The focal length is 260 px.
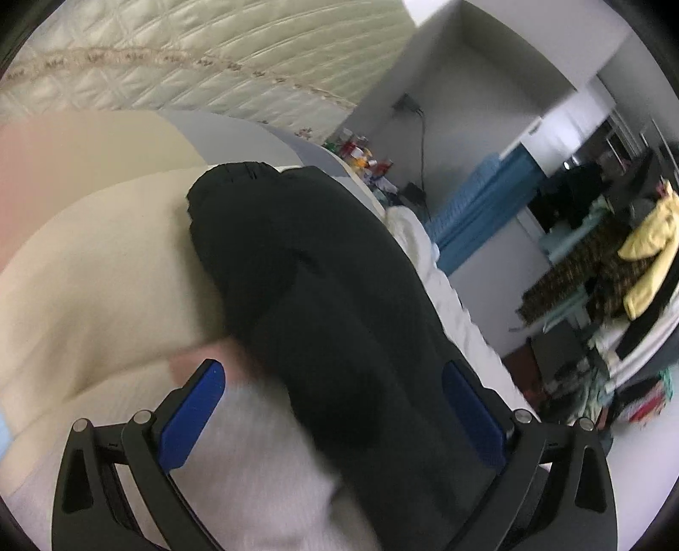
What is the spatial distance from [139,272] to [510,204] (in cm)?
199.6

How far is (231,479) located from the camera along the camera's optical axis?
0.279 ft

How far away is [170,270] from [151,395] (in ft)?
0.250

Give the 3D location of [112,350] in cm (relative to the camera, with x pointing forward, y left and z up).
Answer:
(9.3, 11.7, -3.8)

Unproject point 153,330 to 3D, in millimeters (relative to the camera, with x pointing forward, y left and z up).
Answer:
(114, 100, -29)

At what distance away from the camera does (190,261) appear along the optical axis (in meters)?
0.147

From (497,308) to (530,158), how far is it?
48.45 inches

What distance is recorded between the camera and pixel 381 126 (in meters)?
1.005

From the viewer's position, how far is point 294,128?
1.820 ft

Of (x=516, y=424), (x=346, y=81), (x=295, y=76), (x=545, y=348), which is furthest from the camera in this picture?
(x=545, y=348)

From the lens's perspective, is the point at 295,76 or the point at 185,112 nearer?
the point at 185,112

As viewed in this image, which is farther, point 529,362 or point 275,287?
point 529,362

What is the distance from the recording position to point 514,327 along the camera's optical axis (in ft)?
6.178

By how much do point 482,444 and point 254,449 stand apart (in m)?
0.098

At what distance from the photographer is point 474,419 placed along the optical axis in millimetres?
72

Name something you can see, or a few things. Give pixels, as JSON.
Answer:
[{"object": "cream pillow", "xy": [93, 263]}, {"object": "cuff", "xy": [237, 178]}]

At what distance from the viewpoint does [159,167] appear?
0.157 m

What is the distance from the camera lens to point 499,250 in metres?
1.749
